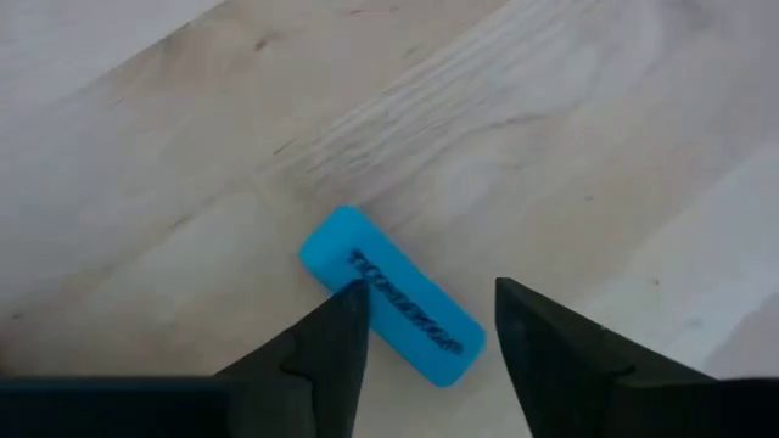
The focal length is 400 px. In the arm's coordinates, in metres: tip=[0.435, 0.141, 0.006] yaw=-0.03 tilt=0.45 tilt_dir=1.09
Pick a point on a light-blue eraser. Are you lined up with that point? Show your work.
Light-blue eraser: at (392, 298)
Where the gripper would land: (429, 291)
Error right in the image ≈ -0.011 m
Error up in the image ≈ -0.001 m
Image right, in the arm's axes = (cos(yaw), sin(yaw)) = (cos(-0.03), sin(-0.03)) = (1.000, -0.030)
Image up, in the arm's axes = (-sin(yaw), cos(yaw)) = (0.030, 1.000)
Move = error right × image right + error up × image up = -0.011 × (1.000, -0.030) + (-0.001) × (0.030, 1.000) = (-0.011, -0.001) m
Target = tip + move = (0.435, 0.141) + (-0.011, -0.001) = (0.424, 0.140) m
Distance to move = √((-0.011)² + (-0.001)²) = 0.011 m
Lined up (within 0.02 m)? 0.011 < 0.02, so yes
